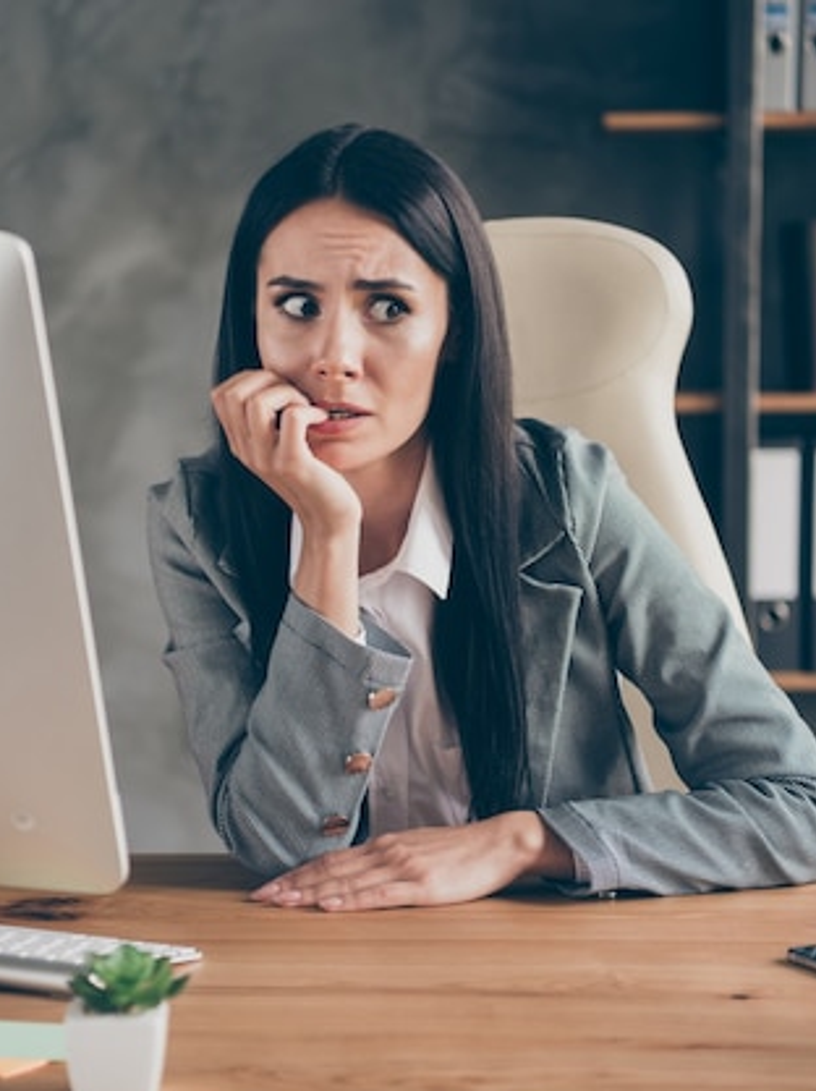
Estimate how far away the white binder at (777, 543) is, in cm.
278.3
